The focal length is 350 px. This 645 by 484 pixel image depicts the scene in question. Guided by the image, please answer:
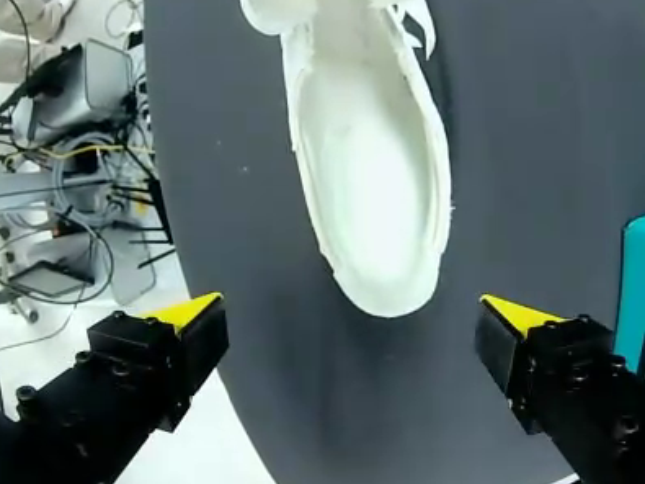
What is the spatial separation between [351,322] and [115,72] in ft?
3.336

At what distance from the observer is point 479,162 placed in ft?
0.789

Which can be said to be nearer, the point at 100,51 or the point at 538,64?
the point at 538,64

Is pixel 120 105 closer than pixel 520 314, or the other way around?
pixel 520 314

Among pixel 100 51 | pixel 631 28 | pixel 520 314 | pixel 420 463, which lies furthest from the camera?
pixel 100 51

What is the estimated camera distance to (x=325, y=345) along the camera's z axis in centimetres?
29.5

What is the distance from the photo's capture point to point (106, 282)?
81.7cm

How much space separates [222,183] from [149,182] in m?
0.828

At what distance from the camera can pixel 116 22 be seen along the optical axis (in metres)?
0.973

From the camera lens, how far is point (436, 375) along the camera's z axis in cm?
29.1

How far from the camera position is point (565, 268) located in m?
0.251

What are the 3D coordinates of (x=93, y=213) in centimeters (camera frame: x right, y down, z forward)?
(-71.4, -5.4, 90.8)

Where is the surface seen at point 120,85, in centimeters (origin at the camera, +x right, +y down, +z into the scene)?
(-63.5, -43.8, 84.7)

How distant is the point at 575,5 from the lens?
0.190 meters

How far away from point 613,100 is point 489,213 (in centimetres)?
16.5

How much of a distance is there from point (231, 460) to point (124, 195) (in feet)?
4.300

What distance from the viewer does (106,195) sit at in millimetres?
960

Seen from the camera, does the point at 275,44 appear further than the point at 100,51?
No

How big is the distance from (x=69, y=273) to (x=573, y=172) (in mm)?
1055

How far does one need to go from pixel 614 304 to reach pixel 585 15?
284mm

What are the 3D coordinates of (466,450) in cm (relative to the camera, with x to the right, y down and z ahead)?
(15.0, 24.4, 31.5)

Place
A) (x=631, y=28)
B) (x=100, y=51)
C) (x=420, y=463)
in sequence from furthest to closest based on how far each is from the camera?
1. (x=100, y=51)
2. (x=420, y=463)
3. (x=631, y=28)

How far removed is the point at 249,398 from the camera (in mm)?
324
